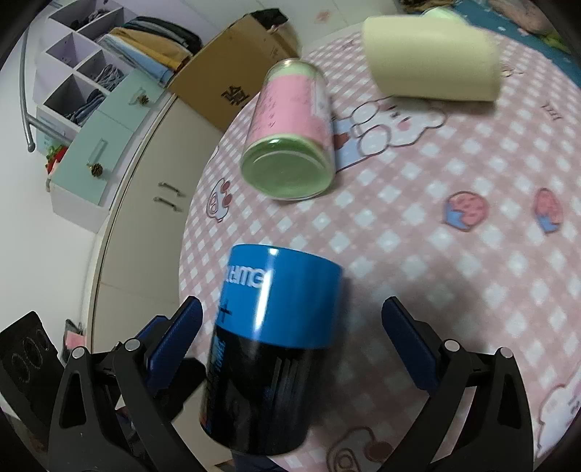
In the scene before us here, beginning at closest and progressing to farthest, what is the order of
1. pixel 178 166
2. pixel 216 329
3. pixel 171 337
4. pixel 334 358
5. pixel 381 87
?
1. pixel 171 337
2. pixel 216 329
3. pixel 334 358
4. pixel 381 87
5. pixel 178 166

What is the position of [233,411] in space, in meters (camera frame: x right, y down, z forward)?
(-0.026, 0.080, 0.077)

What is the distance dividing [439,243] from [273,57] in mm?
994

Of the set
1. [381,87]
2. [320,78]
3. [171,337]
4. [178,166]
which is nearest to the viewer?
[171,337]

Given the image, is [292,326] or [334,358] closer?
[292,326]

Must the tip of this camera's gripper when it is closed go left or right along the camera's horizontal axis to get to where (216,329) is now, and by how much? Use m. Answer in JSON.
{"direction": "left", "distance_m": 0.037}

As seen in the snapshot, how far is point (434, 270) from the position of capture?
0.11 metres

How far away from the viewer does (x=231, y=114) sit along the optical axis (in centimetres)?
93.6

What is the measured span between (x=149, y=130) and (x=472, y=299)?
3.409ft

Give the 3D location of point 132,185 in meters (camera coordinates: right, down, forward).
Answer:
(-0.553, -0.178, 0.632)

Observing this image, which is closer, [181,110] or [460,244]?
[460,244]

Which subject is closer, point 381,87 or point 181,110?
point 381,87

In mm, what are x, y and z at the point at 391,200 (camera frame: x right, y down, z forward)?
(67, -24, 137)

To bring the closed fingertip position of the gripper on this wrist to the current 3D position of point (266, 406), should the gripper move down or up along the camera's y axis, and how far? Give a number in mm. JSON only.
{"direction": "down", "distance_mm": 39}

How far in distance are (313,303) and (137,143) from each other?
1029mm

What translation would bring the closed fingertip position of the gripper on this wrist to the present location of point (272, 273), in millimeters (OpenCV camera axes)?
(-8, -21, -36)

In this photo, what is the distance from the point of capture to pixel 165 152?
0.76 meters

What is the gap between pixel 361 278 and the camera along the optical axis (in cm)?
13.1

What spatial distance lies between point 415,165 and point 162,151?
0.91 meters

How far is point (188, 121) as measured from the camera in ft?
2.85

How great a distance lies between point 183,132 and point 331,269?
3.317 ft

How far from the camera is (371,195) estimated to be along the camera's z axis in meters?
0.15

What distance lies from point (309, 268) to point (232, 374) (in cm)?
5.9

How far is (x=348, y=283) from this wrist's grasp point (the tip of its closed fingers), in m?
0.04

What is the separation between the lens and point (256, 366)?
82 mm

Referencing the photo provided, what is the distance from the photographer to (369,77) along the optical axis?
19.0 centimetres

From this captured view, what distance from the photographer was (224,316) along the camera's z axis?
96mm
